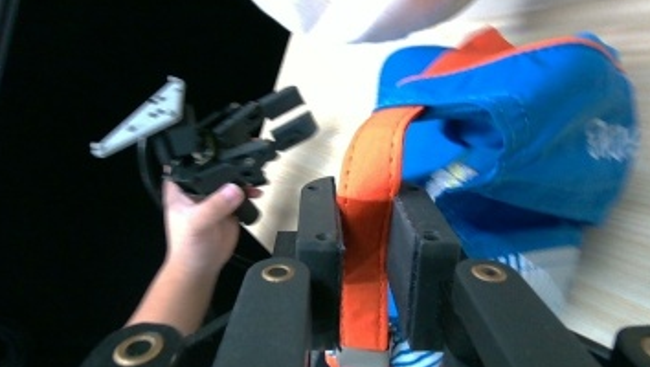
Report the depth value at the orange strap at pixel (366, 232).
10.4 centimeters
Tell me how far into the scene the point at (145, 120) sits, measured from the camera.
32.5 centimeters
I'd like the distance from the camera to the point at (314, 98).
44.8 centimeters
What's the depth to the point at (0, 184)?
100.3 centimeters
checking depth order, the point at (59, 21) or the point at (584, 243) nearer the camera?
the point at (584, 243)
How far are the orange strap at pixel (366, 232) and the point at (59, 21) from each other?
117.8 centimeters
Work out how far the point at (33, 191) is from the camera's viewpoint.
104.5 centimeters
